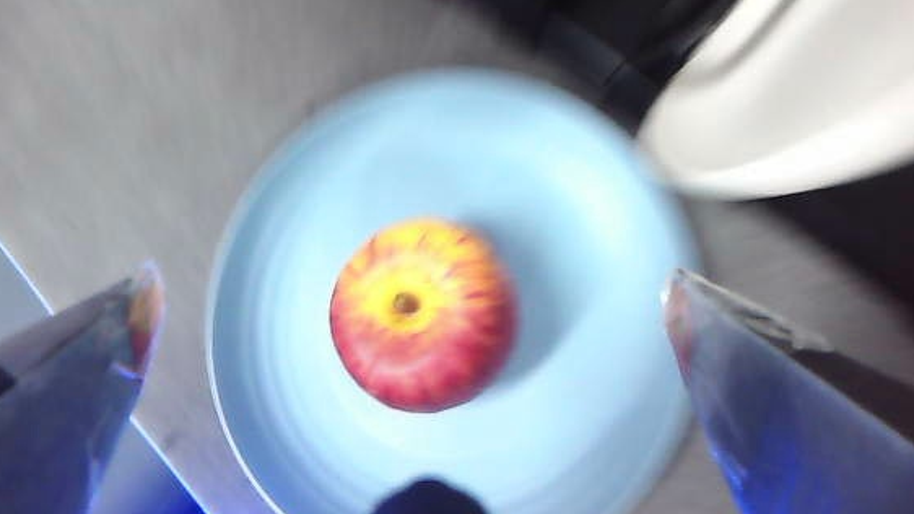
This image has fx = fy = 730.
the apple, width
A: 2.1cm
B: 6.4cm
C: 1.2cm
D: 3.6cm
B
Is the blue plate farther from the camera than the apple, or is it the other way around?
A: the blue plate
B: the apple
A
